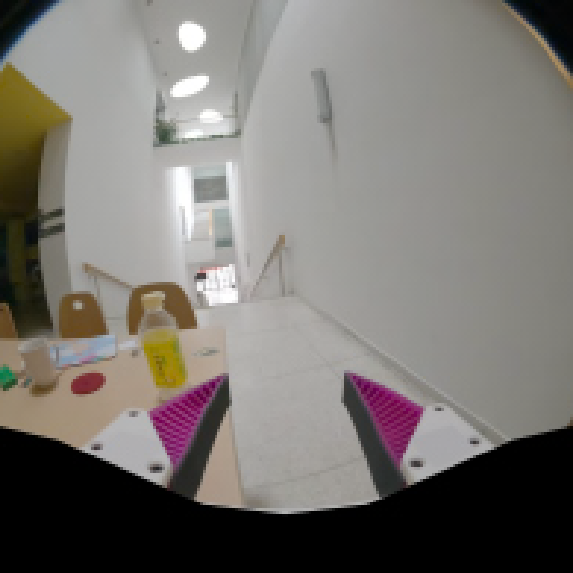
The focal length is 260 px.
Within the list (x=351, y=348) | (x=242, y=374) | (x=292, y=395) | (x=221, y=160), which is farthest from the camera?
(x=221, y=160)

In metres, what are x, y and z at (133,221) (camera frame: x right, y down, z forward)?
(-3.518, -1.473, 5.034)

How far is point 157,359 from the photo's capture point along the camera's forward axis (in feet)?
1.160

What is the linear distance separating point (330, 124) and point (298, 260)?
6.406ft

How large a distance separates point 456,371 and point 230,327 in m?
2.532

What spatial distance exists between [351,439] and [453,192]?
1355 mm

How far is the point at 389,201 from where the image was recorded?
5.042ft

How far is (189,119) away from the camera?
6.398 meters

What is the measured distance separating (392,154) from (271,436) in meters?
1.821

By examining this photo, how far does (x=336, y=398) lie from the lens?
5.013 feet

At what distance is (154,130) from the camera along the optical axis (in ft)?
19.199

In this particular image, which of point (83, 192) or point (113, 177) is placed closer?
point (83, 192)

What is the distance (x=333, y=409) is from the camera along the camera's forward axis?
1411mm

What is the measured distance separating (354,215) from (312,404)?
146.9 centimetres

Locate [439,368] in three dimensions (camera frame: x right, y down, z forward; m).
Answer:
(0.927, 0.504, 1.304)

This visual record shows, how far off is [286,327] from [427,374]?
1.739m

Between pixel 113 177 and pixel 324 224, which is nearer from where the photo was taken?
pixel 324 224

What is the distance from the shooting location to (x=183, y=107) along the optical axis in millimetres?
6103

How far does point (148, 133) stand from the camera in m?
5.445

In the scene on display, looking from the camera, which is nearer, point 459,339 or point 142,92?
point 459,339

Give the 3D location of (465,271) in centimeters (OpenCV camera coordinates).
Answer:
(88.9, -6.8, 104.7)

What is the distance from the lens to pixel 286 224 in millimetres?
3743

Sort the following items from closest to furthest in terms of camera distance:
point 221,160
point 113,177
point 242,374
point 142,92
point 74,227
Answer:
point 242,374 < point 74,227 < point 113,177 < point 142,92 < point 221,160
